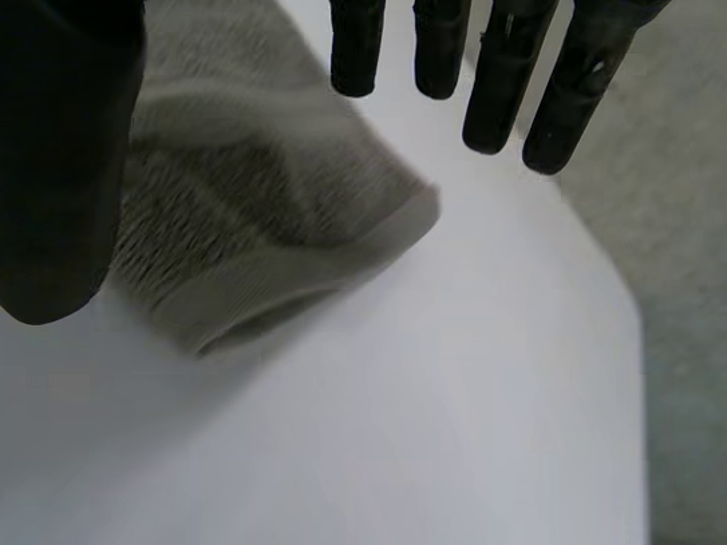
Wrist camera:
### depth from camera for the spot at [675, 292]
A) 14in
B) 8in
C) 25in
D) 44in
C

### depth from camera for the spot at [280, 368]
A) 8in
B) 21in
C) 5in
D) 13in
A

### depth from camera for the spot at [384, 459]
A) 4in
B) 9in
B

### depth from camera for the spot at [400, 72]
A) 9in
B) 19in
B

